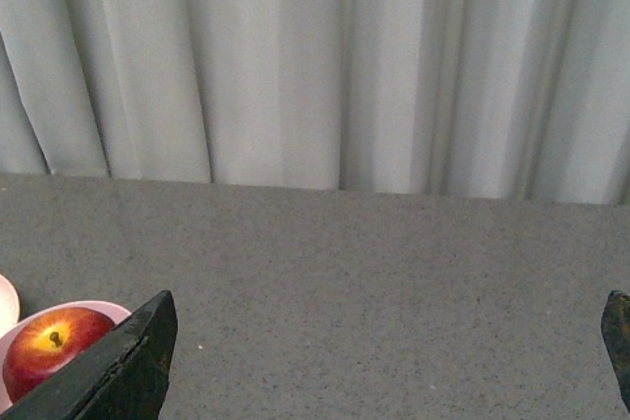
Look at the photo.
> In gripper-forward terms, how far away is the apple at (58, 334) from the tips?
around 0.177 m
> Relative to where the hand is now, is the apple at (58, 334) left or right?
left
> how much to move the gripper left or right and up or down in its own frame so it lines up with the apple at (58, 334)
0.197 m to the left, then 0.192 m down
